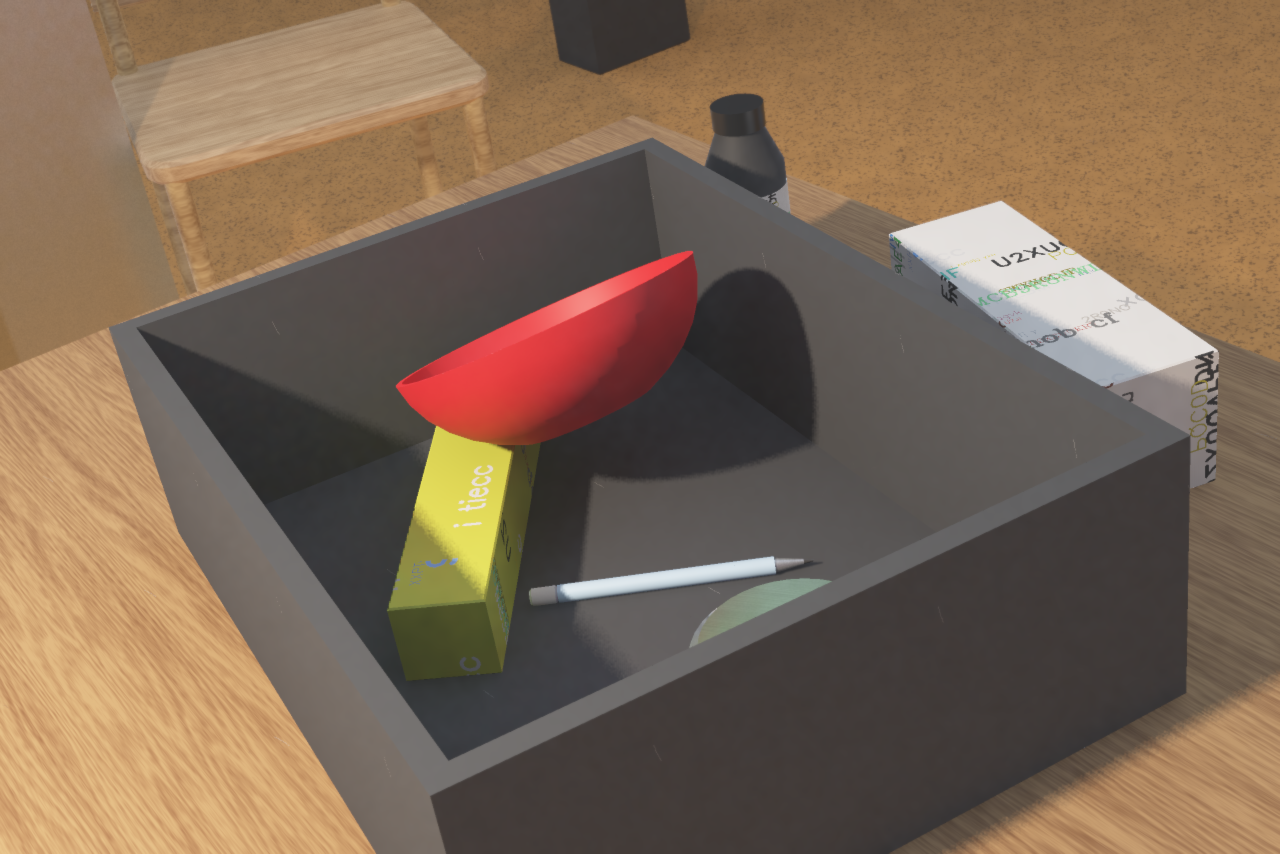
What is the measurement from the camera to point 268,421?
89.4 cm

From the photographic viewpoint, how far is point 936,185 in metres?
2.834

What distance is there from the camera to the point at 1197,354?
2.556ft

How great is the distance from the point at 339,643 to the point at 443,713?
15.3cm

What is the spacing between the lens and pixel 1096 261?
8.326 ft

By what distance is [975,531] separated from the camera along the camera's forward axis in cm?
60.4

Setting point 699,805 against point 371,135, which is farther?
point 371,135

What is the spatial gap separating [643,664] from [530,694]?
0.163ft

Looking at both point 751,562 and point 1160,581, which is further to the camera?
point 751,562

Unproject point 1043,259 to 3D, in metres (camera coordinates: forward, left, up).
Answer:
(0.876, -0.199, 0.083)

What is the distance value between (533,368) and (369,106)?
4.901 ft

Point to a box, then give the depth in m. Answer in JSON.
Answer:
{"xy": [462, 558], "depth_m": 0.773}

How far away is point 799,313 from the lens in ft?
2.779

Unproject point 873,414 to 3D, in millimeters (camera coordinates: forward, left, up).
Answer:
(818, -108, 6)

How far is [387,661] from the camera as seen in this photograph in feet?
2.571

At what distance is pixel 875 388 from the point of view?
80.7cm

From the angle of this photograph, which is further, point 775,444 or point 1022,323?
point 775,444

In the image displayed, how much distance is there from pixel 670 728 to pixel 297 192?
2.761 metres
